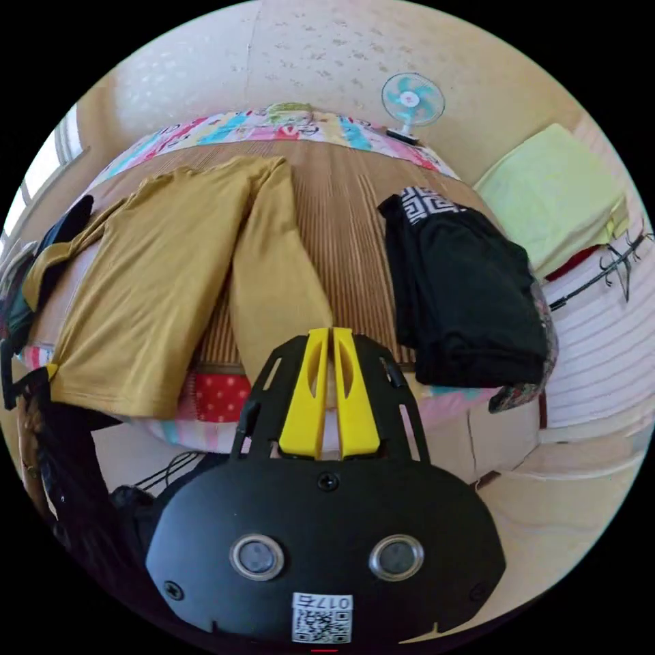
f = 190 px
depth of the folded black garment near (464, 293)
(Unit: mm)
194

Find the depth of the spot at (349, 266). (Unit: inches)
11.9

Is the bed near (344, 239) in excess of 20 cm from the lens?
yes

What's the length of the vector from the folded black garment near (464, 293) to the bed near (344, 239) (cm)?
22.3

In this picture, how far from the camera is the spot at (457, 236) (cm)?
22.9

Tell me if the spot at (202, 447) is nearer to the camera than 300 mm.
yes

